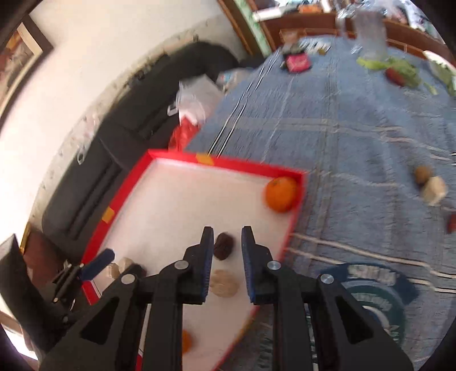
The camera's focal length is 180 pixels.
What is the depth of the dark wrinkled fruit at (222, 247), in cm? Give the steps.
Real span ≈ 2.6 cm
Edge pixels: (219, 260), (227, 233)
Span in the image = √((227 - 219)² + (260 - 233)²) = 28 px
Depth = focal length · real span / span in the image = 180 · 2.6 / 28 = 16.7 cm
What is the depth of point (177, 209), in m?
0.218
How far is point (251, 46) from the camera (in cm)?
105.8
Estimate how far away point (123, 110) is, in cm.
79.5
